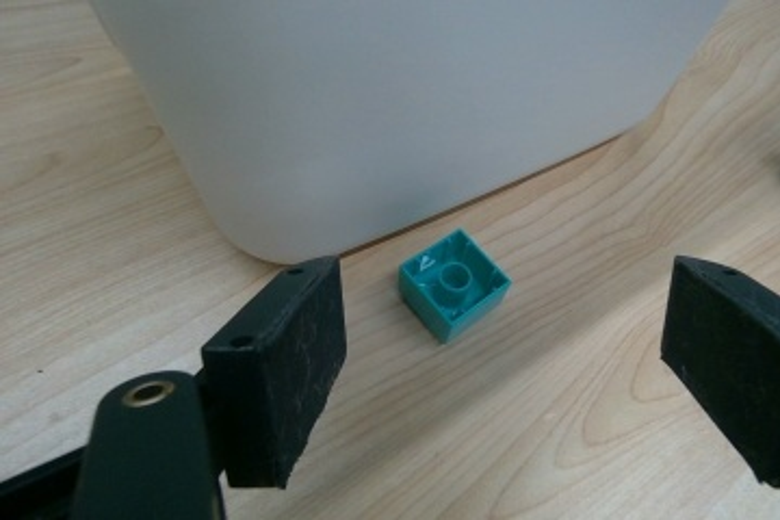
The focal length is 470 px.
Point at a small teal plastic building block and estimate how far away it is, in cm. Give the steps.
Pixel: (453, 287)
Opposite edges: (415, 313), (485, 255)
Apparent size = sqrt((485 - 415)**2 + (313 - 255)**2) = 91 px
Actual size ~ 3.6 cm
Distance = focal length * actual size / apparent size = 470 * 3.6 / 91 = 18.6 cm
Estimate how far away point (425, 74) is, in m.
0.132
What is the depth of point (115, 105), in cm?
22.4
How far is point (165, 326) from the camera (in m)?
0.175
